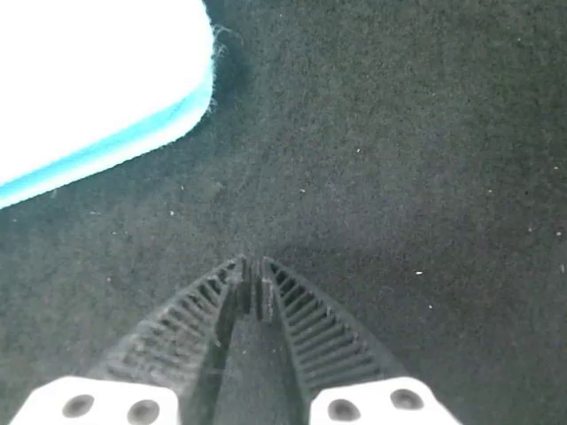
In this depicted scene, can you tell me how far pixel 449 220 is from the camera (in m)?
0.14

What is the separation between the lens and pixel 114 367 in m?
0.08

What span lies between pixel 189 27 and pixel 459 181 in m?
0.11

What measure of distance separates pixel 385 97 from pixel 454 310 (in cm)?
7.6

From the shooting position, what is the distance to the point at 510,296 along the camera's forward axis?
13.5 centimetres

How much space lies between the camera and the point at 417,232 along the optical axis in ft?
0.45

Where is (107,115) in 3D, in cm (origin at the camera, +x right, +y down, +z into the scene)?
(-5.8, -3.2, 13.9)

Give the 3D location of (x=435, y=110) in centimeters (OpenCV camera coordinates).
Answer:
(5.4, -3.4, 13.9)

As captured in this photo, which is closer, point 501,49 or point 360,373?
point 360,373

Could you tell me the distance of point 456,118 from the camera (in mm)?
139

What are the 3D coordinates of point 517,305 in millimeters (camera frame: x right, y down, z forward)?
(80, 32, 134)

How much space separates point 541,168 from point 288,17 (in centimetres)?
10.2

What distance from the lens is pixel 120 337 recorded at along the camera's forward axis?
13.7 cm

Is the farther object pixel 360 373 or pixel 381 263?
pixel 381 263

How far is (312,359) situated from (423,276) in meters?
0.06

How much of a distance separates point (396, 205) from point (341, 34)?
0.207ft

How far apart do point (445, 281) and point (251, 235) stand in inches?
2.65

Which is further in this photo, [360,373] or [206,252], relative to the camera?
[206,252]

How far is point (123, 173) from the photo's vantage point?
14.0 cm

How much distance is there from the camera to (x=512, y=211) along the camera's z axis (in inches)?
5.37

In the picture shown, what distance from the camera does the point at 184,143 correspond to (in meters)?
0.14
